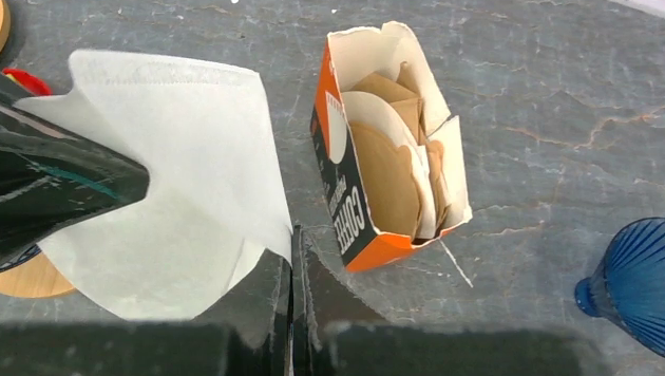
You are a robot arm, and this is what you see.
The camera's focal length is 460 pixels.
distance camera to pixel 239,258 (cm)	14.6
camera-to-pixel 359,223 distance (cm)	28.0
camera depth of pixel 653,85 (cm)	46.1
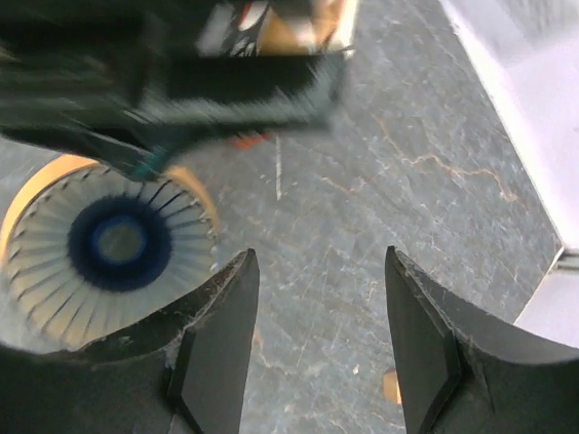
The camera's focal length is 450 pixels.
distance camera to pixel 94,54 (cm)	11.6
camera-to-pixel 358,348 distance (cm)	47.3
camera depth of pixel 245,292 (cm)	12.2
